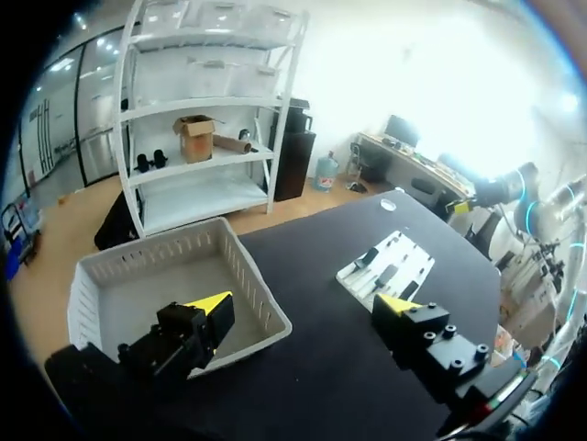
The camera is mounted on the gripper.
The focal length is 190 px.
Question: Please tell me the depth of the box near x=260, y=298 as seen from the camera. Use a full sentence.
Answer: The z-distance from the camera to the box near x=260, y=298 is 0.252 meters.

Question: Pick the farther one: pixel x=459, y=224 or pixel x=169, y=260. Use a full sentence.
Answer: From the camera's viewpoint, the farther of pixel x=459, y=224 and pixel x=169, y=260 is pixel x=459, y=224.

Question: What's the camera depth reading for pixel x=326, y=79? Use a full sentence.
Answer: The camera sees pixel x=326, y=79 at a depth of 1.710 meters.

Question: Depth of pixel x=383, y=372 from the viewer? Use a full sentence.
Answer: Relative to the camera, pixel x=383, y=372 sits at a depth of 0.225 meters.

Question: how far apart pixel x=169, y=260 and the box near x=260, y=298
Use a full sentence.
Answer: The actual distance between pixel x=169, y=260 and the box near x=260, y=298 is close to 0.213 meters.

